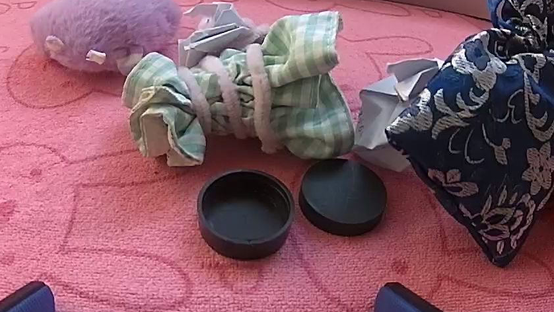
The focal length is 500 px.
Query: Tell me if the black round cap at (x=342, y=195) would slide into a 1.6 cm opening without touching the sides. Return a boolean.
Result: False
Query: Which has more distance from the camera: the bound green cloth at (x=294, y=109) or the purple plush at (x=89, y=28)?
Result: the purple plush
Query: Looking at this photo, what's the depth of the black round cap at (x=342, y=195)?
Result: It's 174 mm away.
